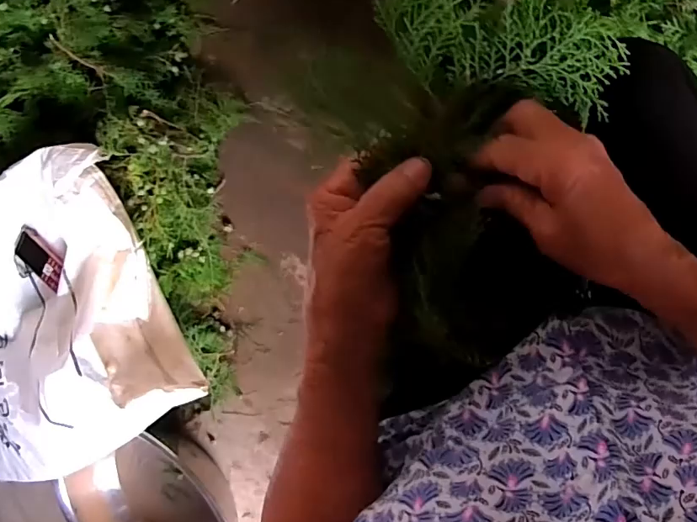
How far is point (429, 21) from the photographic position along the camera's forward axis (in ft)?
0.843

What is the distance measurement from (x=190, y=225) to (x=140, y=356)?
9.23 inches

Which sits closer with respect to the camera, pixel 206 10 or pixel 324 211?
pixel 324 211

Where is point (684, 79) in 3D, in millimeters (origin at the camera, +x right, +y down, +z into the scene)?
(248, -136, 309)

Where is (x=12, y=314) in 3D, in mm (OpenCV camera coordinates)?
(-629, 104, 811)

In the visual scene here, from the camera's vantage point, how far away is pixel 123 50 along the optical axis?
761 millimetres

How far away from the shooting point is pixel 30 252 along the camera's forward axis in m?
0.775

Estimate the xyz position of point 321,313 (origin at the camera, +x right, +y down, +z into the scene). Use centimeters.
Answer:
(-1.5, 3.0, 29.4)

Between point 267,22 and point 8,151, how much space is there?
51.9 cm

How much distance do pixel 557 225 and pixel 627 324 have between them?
11.1 centimetres

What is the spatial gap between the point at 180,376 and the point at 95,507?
501 mm

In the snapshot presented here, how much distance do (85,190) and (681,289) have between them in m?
0.754

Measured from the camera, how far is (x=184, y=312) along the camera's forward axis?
912 mm

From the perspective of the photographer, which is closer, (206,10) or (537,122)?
(537,122)

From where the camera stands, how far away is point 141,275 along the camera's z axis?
792 millimetres

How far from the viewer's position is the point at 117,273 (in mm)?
766

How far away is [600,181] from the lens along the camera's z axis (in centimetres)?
23.5

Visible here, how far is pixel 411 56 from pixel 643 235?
157 millimetres

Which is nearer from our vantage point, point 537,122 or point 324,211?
point 537,122

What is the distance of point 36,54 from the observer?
717mm

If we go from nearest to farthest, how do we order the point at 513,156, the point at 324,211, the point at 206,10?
the point at 513,156 < the point at 324,211 < the point at 206,10

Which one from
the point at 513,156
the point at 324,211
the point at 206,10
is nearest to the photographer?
the point at 513,156

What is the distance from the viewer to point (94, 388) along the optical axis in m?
0.702
